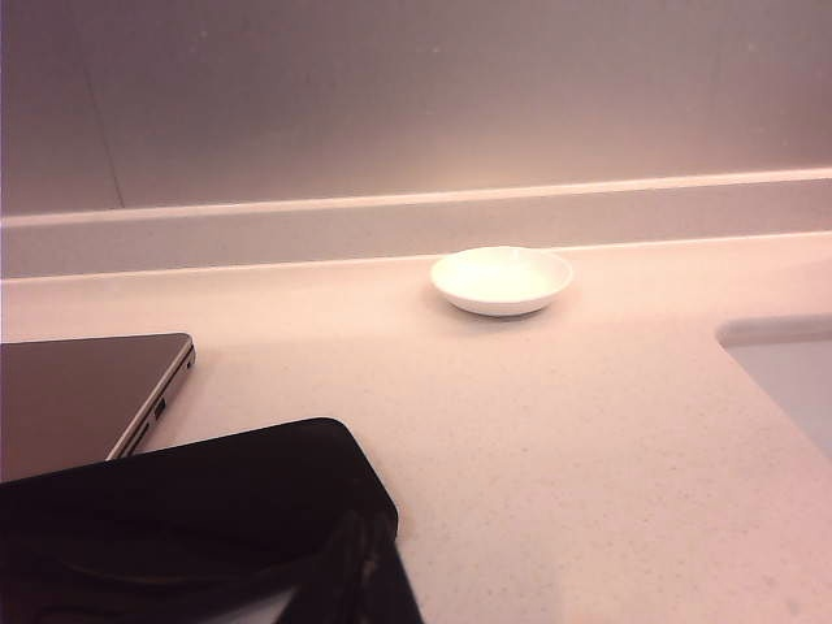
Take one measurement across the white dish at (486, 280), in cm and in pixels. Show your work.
True size ≈ 9.8 cm
Edges: (432, 281), (570, 281)
Size in pixels = 570 − 432 = 138 px
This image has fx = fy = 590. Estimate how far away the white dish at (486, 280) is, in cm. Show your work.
Distance = focal length × true size ÷ size in pixels = 590 × 9.8 ÷ 138 = 41.9 cm
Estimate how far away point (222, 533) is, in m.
0.233
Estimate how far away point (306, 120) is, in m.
0.486
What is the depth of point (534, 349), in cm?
37.1
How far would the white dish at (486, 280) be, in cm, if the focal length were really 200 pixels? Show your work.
Distance = focal length × true size ÷ size in pixels = 200 × 9.8 ÷ 138 = 14.2 cm
